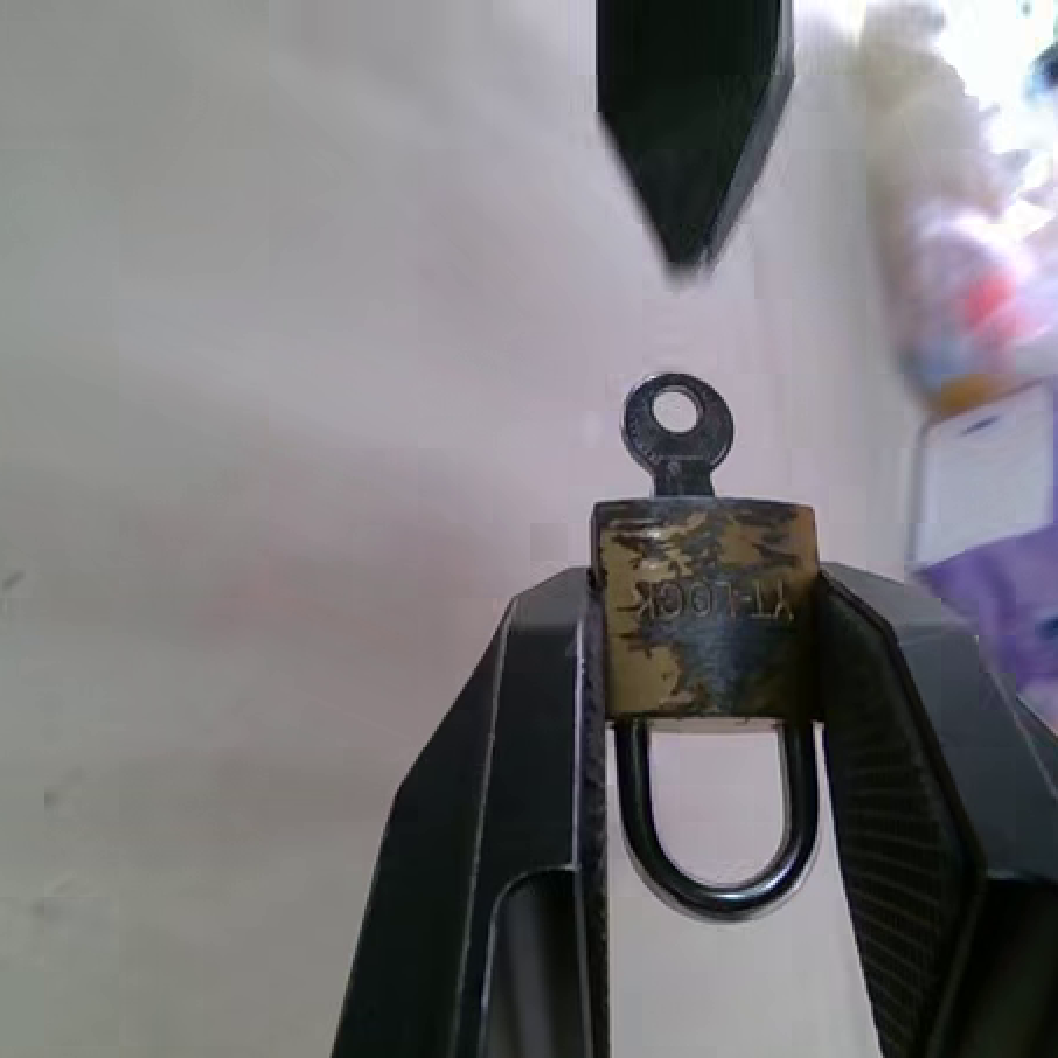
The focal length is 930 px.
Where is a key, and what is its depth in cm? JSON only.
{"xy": [671, 433], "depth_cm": 10.3}
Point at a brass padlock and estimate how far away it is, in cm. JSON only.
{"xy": [711, 608], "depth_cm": 9.0}
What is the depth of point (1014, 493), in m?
0.33
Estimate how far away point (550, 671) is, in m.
0.08
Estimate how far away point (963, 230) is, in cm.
39.5
